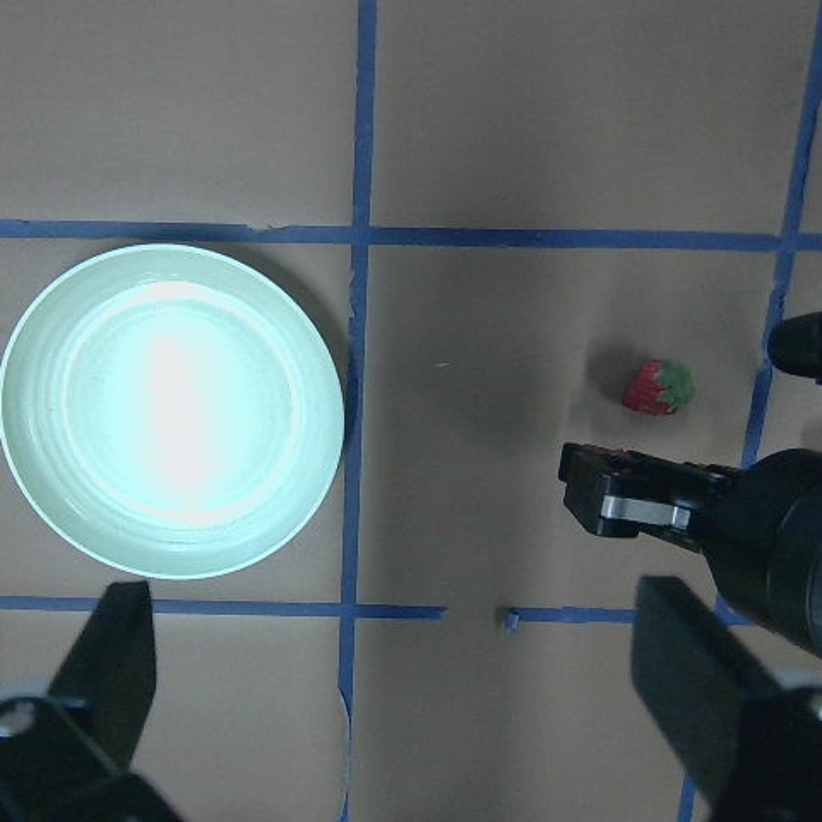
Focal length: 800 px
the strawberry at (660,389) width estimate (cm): 3
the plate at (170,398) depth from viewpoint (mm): 469
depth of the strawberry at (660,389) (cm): 44
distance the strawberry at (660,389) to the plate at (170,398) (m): 0.28
